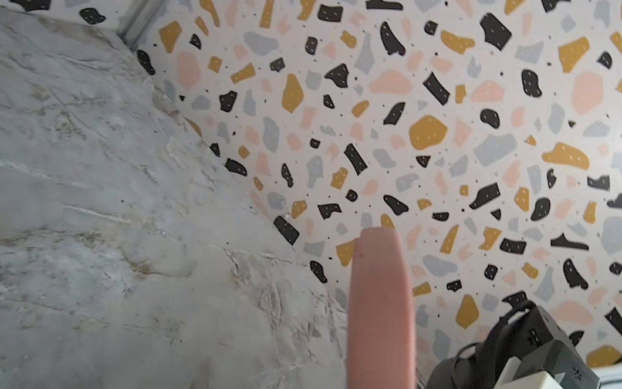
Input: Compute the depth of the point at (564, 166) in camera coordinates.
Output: 61.2 centimeters
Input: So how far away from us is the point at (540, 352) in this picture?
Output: 18.3 centimeters
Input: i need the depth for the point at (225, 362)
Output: 46.8 centimeters
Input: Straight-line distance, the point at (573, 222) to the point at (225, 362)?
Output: 58.4 centimeters
